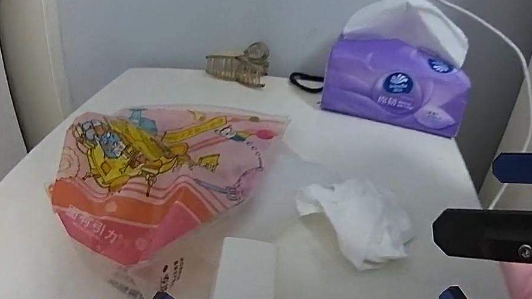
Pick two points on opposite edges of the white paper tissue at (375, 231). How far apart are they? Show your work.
Physical span ≈ 6.0 cm
Opposite edges: (328, 186), (402, 257)
Apparent span = √((402 - 328)² + (257 - 186)²) = 103 px
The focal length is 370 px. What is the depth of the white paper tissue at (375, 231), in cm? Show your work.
Depth = focal length × physical span / apparent span = 370 × 6.0 / 103 = 21.6 cm
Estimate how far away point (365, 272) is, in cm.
19.8
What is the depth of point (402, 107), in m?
0.315
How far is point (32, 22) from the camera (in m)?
0.322
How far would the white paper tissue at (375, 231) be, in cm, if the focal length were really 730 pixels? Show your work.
Depth = focal length × physical span / apparent span = 730 × 6.0 / 103 = 42.5 cm
